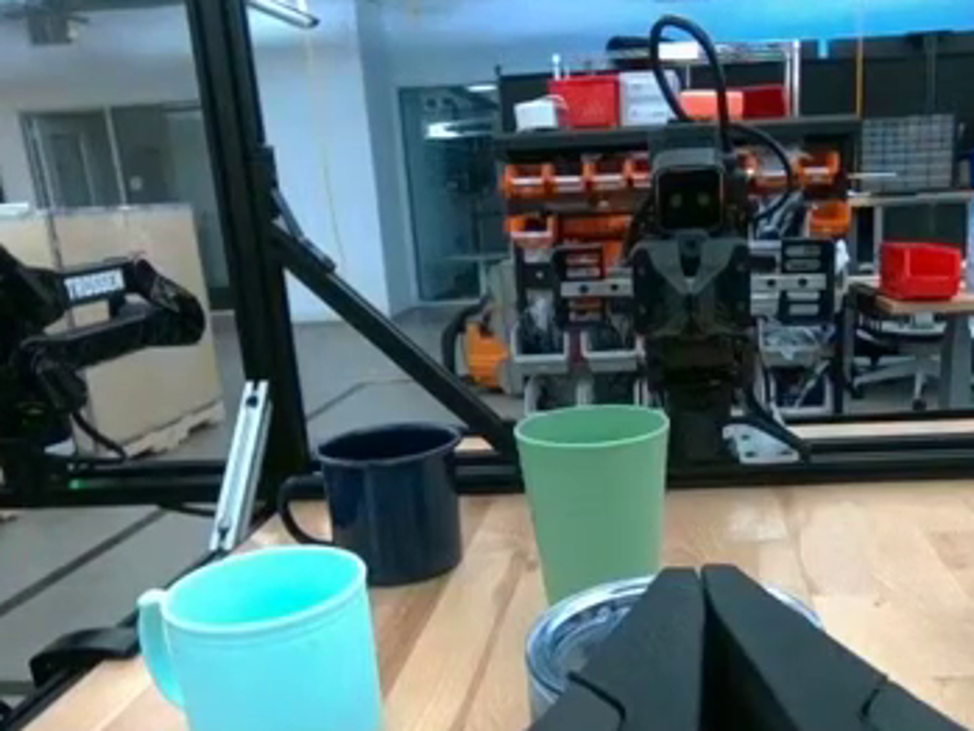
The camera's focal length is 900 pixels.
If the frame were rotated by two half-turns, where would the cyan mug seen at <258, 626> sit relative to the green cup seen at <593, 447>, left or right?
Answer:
left
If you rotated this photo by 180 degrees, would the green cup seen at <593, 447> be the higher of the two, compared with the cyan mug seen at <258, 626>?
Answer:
no
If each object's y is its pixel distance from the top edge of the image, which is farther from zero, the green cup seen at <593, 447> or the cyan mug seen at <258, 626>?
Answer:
the cyan mug
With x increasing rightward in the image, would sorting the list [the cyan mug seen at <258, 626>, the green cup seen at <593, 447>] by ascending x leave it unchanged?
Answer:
yes
